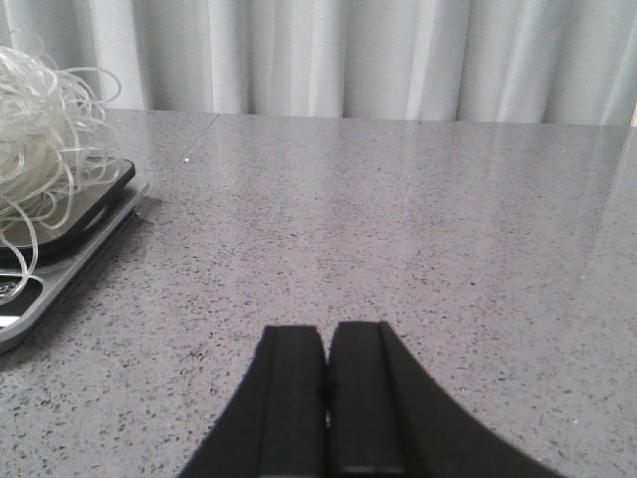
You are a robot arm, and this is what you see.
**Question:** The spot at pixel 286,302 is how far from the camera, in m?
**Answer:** Approx. 0.280 meters.

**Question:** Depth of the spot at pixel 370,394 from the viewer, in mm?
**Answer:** Approx. 88 millimeters.

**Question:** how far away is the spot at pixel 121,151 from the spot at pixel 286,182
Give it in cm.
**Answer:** Approx. 19.1 centimeters.

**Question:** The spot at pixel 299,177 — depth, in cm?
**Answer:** Approx. 46.2 centimeters.

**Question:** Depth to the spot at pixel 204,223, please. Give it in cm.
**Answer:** Approx. 36.8 centimeters.

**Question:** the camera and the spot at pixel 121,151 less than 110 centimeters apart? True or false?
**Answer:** True.

